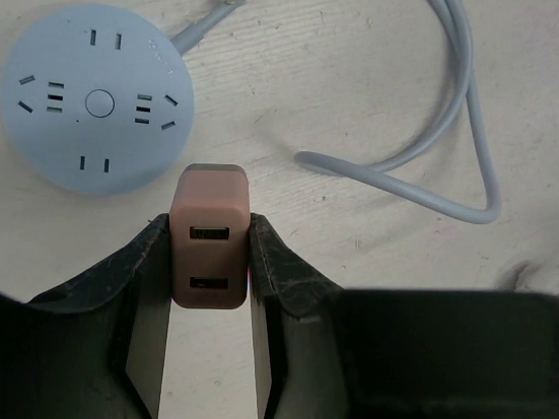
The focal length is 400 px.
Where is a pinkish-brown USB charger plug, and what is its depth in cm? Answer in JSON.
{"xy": [210, 208], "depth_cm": 12.5}
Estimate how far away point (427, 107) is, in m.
0.28
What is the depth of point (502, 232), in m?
0.31
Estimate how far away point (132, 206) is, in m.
0.25
